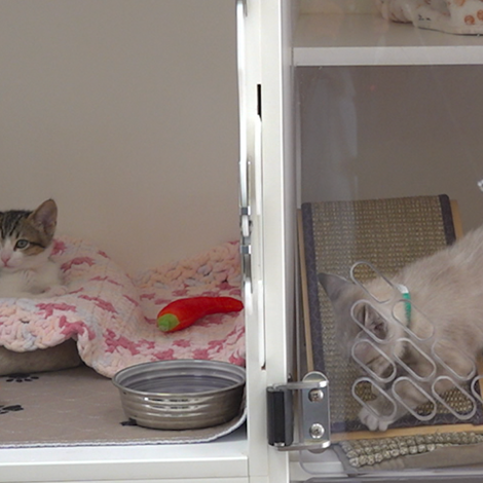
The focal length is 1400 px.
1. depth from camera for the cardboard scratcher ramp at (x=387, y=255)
About 1.429 meters from the camera.
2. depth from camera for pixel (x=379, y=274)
About 1.428 meters from the camera.
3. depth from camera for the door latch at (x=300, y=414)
About 1.420 meters from the camera.
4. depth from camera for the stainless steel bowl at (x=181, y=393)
About 1.528 meters from the camera.
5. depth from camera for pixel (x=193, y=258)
About 2.123 meters from the camera.
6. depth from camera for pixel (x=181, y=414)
About 1.492 meters from the camera.
